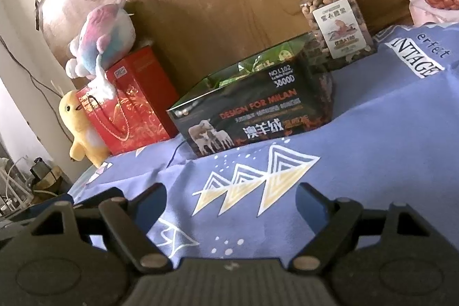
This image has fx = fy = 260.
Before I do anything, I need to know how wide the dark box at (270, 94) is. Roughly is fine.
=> I'd say 21 cm.
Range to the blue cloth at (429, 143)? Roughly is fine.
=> It's about 16 cm away.
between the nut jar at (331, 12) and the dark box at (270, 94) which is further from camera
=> The nut jar, it's more distant.
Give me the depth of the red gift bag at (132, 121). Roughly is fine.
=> Estimated at 53 cm.
